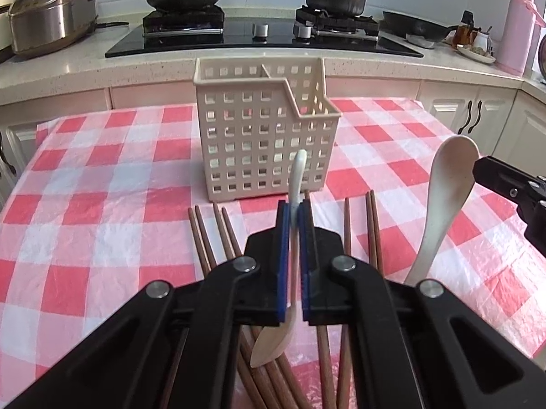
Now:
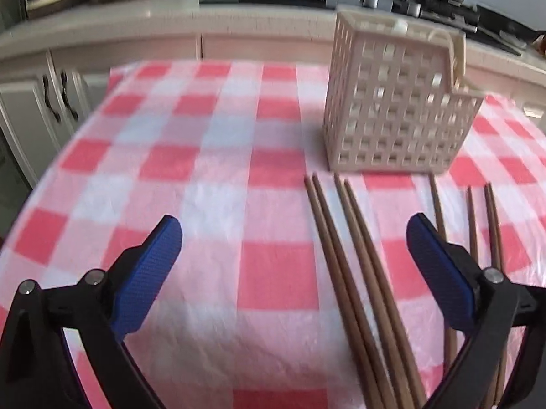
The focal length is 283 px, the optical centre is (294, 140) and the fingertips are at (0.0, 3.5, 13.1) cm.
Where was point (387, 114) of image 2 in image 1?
[243, 148]
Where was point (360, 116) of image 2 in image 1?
[219, 154]
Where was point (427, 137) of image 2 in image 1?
[289, 161]
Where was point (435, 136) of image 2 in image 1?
[297, 159]
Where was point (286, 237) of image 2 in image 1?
[173, 260]
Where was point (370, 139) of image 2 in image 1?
[235, 171]
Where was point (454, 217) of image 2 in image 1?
[328, 227]
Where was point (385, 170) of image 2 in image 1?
[259, 194]
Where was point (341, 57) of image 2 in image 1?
[198, 104]
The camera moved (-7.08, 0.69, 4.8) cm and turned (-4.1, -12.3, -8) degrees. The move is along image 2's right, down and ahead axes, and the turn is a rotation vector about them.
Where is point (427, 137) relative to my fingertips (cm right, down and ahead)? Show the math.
Same point in image 1: (289, 161)
Lens distortion: too large to triangulate
Depth: about 25.2 cm
Right of the camera: about 12.9 cm
Down from the camera: about -0.3 cm
From the fingertips = (right, down, depth) - fingertips = (12.9, -0.3, 25.2) - (0.0, 3.5, 13.1) = (12.9, -3.8, 12.1) cm
Between the fingers? no
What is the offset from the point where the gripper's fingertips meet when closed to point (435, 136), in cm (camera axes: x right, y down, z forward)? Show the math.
Same point in image 1: (297, 159)
Lens distortion: too large to triangulate
Depth: about 25.2 cm
Right of the camera: about 13.9 cm
Down from the camera: about -0.4 cm
From the fingertips = (right, down, depth) - fingertips = (13.9, -0.4, 25.2) - (0.0, 3.5, 13.1) = (13.9, -3.9, 12.1) cm
Between the fingers? no
